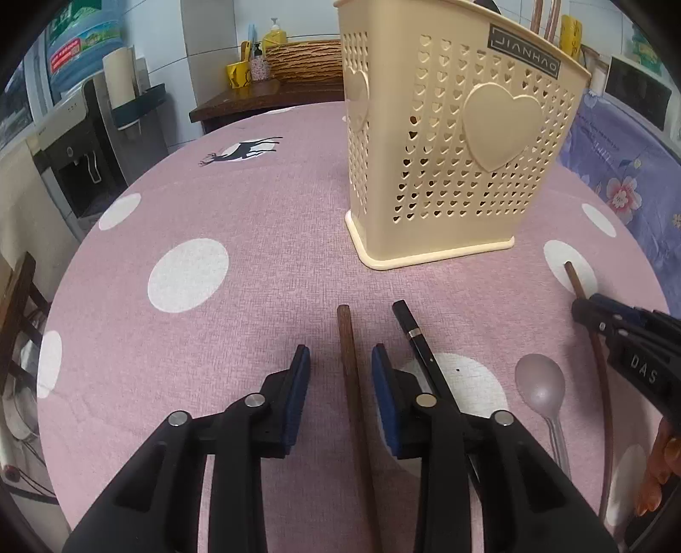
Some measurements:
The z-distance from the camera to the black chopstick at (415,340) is 12.8 cm.
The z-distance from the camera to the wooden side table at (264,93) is 53.8 cm.
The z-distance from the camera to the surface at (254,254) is 17.4 cm.
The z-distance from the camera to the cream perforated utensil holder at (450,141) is 9.7 cm.
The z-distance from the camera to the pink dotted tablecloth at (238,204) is 21.1 cm.
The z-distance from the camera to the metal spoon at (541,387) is 11.0 cm.
